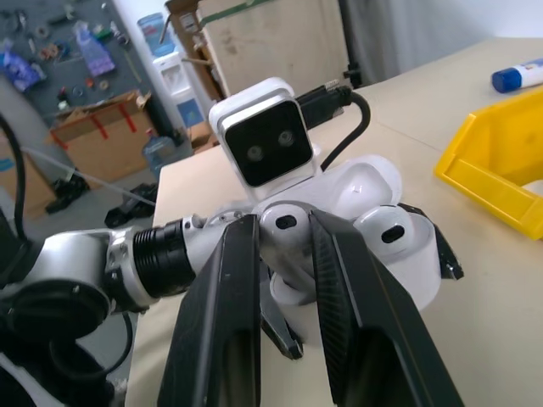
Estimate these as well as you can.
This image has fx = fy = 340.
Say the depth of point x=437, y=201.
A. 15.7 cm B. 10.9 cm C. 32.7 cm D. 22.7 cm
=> C
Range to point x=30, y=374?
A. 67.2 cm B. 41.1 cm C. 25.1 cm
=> C
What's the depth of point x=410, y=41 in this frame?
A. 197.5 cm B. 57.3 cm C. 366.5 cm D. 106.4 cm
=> D
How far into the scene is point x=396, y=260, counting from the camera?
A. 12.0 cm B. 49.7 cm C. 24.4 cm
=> A
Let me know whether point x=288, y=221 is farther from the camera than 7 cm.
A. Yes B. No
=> A
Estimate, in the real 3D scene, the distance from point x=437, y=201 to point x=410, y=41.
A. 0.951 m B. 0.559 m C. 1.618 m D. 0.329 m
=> A
